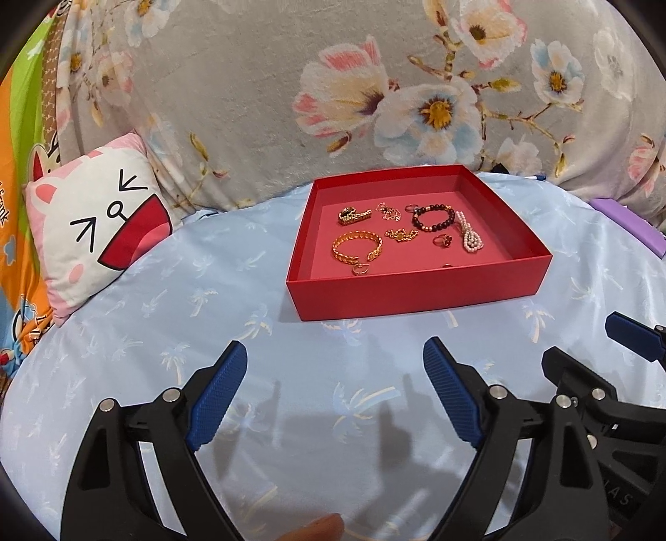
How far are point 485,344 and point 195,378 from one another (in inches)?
7.72

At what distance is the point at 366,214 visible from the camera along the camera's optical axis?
34.7 centimetres

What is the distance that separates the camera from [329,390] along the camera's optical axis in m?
0.166

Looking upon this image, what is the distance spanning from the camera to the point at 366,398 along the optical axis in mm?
156

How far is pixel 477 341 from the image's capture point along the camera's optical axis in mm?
177

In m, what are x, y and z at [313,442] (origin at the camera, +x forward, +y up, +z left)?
(0.133, -0.107, 0.012)

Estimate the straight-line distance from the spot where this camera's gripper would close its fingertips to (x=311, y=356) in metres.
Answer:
0.074

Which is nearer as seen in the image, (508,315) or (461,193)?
(508,315)

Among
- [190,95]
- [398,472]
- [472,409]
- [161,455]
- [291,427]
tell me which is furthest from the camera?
[190,95]

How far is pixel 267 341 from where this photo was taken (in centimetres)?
21.2

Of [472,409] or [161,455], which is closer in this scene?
[161,455]

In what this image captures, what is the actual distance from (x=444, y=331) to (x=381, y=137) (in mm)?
388

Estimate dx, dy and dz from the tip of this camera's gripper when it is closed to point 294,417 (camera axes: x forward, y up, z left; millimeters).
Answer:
(19, -64, 26)

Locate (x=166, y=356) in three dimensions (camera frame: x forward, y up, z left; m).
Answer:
(0.204, -0.086, 0.165)

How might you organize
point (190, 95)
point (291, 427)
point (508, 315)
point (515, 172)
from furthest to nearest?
point (515, 172)
point (190, 95)
point (508, 315)
point (291, 427)

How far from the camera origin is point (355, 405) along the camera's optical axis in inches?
6.01

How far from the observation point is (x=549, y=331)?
0.160 m

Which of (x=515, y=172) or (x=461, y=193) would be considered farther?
(x=515, y=172)

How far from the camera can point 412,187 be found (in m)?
0.380

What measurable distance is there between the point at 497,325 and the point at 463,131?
15.93 inches

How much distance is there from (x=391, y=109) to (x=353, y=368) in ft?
1.418

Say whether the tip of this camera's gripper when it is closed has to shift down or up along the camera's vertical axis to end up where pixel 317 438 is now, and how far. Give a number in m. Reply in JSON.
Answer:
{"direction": "down", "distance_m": 0.070}

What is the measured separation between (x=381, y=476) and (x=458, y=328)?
13.3 cm

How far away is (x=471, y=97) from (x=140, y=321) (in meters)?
0.646

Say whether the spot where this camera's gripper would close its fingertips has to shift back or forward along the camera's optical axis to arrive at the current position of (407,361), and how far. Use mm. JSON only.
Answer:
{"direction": "forward", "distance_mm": 46}

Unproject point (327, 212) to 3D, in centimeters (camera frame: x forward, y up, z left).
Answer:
(38.7, 8.8, 0.9)

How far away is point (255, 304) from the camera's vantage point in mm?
258
